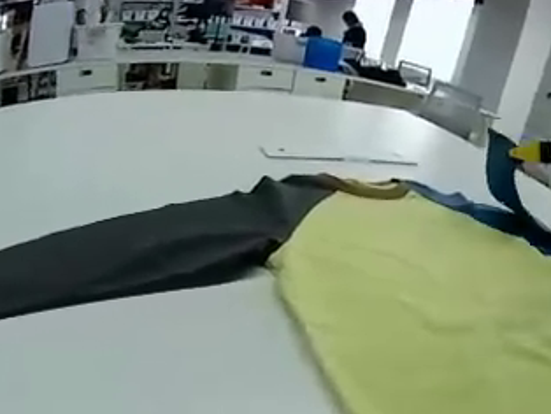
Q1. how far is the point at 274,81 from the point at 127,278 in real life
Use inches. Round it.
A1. 92 inches

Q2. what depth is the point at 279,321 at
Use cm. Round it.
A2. It's 24 centimetres away.

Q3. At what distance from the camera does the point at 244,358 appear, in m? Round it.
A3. That's 0.21 metres.

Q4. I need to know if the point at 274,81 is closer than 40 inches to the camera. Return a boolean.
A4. false

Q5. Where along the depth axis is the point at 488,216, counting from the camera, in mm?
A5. I'd say 458 millimetres.

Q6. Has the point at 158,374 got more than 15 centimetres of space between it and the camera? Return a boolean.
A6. true

